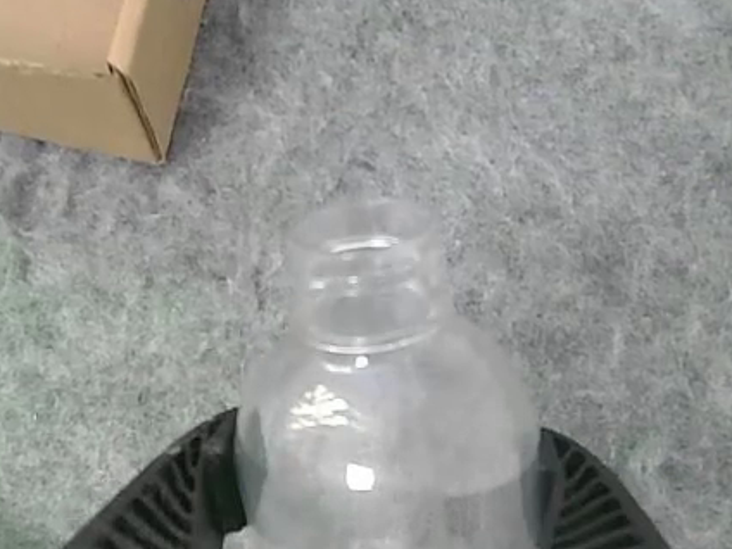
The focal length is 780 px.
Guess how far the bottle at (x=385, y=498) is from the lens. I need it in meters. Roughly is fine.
0.12m.
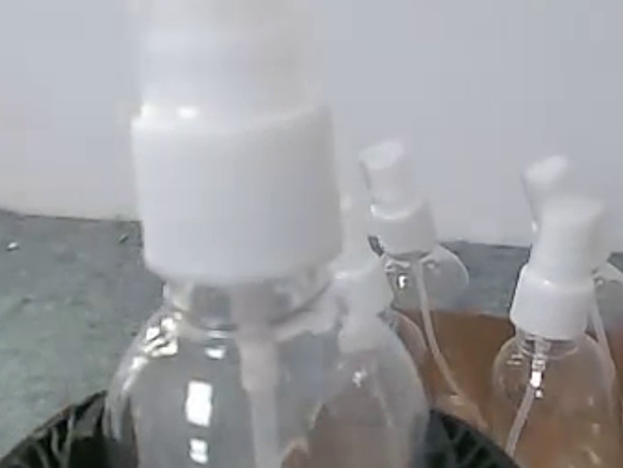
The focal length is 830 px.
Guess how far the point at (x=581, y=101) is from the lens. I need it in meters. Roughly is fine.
0.54m.
